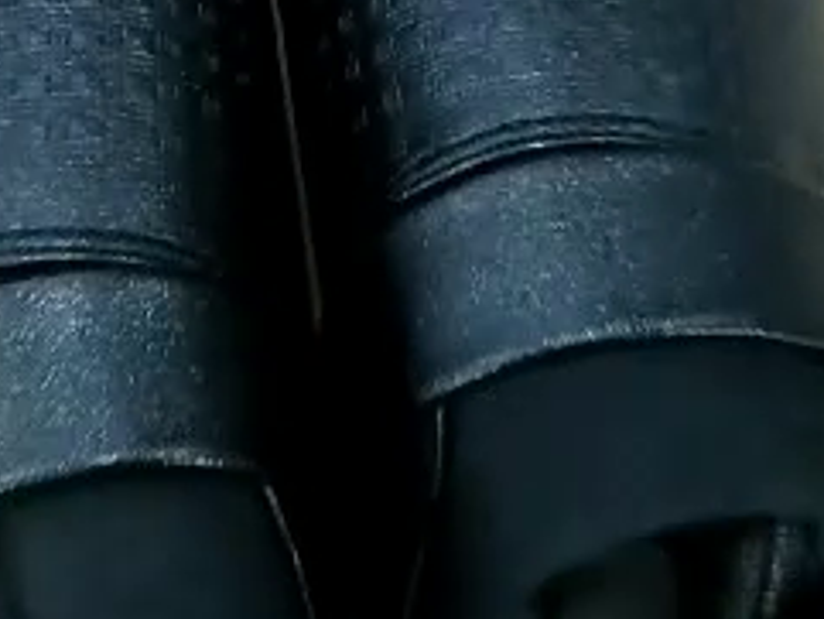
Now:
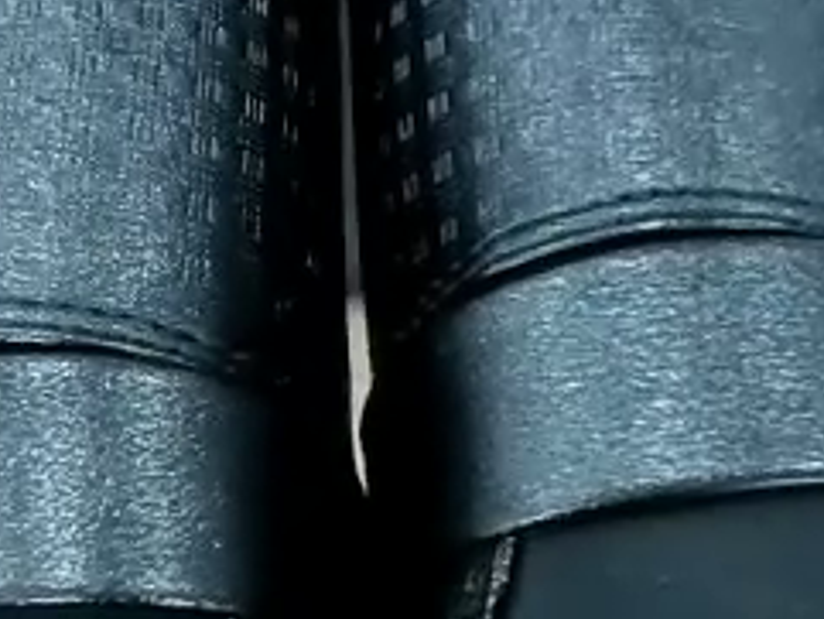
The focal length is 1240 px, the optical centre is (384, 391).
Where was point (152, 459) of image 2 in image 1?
moved
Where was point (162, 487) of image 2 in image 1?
moved
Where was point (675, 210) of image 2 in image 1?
moved
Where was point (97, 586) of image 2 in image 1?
moved
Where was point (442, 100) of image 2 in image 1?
moved
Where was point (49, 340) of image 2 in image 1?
moved
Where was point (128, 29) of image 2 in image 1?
moved
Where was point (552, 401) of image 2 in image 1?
moved
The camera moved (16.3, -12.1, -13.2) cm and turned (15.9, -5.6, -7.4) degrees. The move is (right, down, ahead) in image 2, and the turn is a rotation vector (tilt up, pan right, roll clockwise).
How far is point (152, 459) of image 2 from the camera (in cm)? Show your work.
Match in image 1: it moved, so can't triangulate
Depth by eye ≈ 10.2 cm
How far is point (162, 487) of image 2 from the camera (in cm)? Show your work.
Match in image 1: it moved, so can't triangulate
Depth by eye ≈ 10.2 cm
